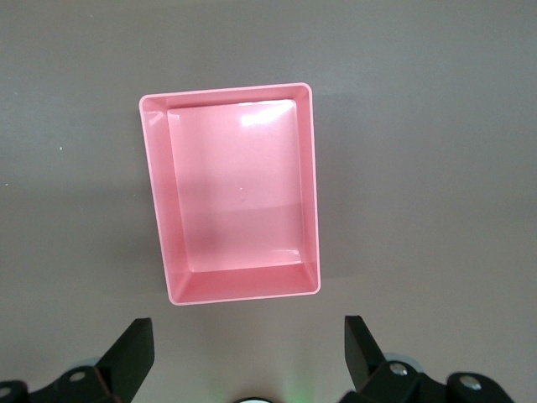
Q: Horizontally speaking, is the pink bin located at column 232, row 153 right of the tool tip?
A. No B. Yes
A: A
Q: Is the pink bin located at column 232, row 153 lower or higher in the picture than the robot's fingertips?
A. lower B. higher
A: B
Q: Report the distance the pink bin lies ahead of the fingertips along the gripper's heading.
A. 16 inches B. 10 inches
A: A
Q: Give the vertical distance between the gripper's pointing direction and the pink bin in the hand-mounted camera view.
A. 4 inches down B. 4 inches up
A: B
